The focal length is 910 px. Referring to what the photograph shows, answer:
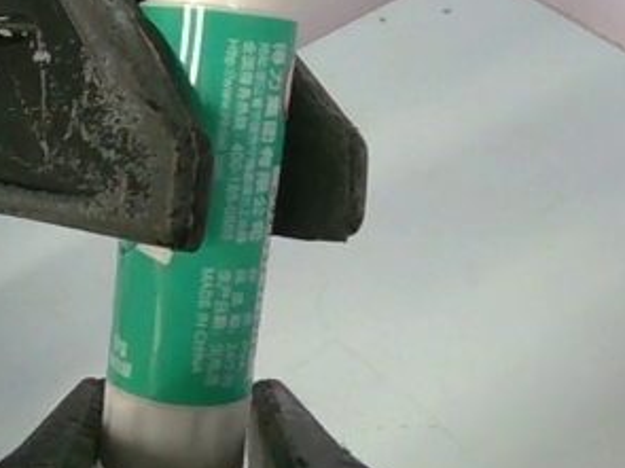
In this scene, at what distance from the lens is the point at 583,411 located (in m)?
0.609

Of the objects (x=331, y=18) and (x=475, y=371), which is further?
(x=331, y=18)

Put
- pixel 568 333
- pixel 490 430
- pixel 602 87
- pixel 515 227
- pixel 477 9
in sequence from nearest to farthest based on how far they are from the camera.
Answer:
pixel 490 430, pixel 568 333, pixel 515 227, pixel 602 87, pixel 477 9

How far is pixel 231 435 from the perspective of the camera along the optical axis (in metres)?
0.113

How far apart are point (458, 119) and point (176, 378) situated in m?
0.711

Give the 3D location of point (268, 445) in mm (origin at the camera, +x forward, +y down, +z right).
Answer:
(115, 27, -6)

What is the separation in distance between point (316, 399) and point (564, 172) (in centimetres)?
29.2

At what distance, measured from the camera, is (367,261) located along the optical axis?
0.687 m

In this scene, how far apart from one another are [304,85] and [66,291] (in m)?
0.580

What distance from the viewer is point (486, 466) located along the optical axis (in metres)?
0.578

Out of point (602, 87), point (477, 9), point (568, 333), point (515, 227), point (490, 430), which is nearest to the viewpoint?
point (490, 430)

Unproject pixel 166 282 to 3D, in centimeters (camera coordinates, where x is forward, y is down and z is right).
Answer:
(10.5, 0.6, -1.7)

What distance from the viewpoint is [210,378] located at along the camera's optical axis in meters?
0.109

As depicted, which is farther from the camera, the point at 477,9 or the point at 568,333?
the point at 477,9

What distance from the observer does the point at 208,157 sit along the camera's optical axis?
0.101 meters

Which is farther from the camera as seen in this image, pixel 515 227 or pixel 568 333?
pixel 515 227

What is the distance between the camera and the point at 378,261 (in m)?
0.688

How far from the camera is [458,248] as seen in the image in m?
0.699

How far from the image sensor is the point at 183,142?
0.096 meters

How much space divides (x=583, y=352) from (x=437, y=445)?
0.127m

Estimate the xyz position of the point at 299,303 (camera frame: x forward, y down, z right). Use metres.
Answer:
(0.659, 0.051, -0.011)

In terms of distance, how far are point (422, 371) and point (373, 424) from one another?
54mm

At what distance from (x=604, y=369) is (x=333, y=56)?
0.376 m
